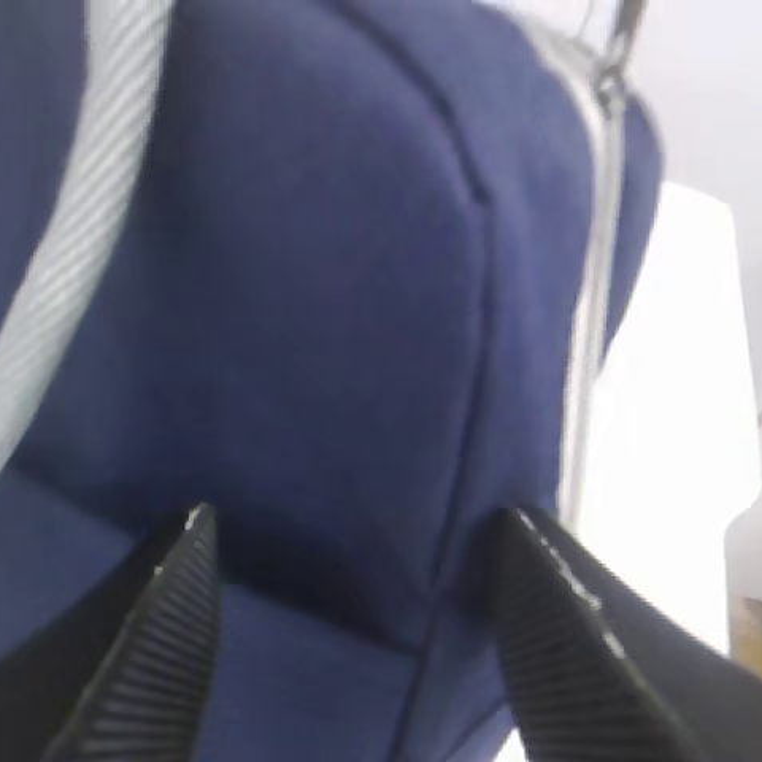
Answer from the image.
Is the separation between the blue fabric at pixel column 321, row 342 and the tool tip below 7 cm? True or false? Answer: True.
